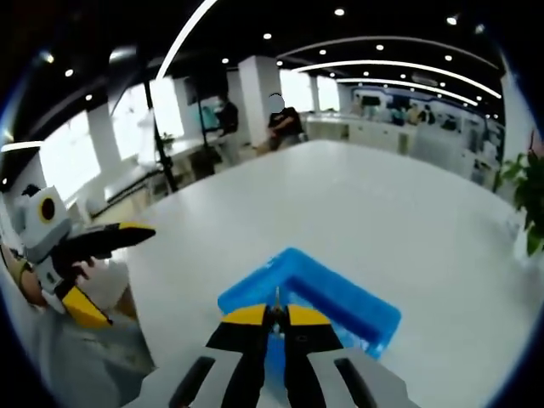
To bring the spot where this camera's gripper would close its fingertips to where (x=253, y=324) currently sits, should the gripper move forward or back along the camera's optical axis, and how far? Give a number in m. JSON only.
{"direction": "back", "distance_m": 0.048}

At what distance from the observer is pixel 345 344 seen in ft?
0.518

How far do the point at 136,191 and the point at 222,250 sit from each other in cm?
324.5

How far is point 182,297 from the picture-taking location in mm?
238

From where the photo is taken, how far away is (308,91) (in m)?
4.385

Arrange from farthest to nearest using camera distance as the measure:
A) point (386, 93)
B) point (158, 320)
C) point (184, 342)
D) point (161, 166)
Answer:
point (386, 93) > point (161, 166) > point (158, 320) > point (184, 342)

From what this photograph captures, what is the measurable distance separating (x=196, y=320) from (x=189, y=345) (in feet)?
0.137

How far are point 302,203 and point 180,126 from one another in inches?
156.31

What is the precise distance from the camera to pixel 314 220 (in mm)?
370

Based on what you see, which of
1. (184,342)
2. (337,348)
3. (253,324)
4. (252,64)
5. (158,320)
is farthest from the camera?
(252,64)

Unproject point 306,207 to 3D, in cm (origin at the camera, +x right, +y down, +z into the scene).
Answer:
(7.4, -2.1, 41.6)

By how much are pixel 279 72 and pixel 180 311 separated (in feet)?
13.977

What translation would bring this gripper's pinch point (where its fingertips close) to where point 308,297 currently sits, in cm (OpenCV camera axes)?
(4.1, 4.7, 9.6)

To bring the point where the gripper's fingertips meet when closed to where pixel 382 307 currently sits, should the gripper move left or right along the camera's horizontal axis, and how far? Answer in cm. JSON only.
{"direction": "right", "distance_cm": 10.8}

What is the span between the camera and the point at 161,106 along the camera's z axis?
2.695 m

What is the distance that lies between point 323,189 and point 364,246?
0.240 meters

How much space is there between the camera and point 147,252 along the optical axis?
1.112 ft

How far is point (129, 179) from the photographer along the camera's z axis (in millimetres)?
566

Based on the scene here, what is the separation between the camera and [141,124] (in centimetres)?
60.5

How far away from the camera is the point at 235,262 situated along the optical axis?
298 mm

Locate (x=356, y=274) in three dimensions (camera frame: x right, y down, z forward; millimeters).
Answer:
(124, 89, 243)

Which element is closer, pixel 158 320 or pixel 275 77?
pixel 158 320

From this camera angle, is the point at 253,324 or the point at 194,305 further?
the point at 194,305

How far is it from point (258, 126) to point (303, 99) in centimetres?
218.5

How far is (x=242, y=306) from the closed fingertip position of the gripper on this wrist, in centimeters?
10.4

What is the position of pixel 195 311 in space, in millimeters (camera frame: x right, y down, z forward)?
(-115, 138, 218)

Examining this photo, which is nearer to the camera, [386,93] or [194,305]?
[194,305]
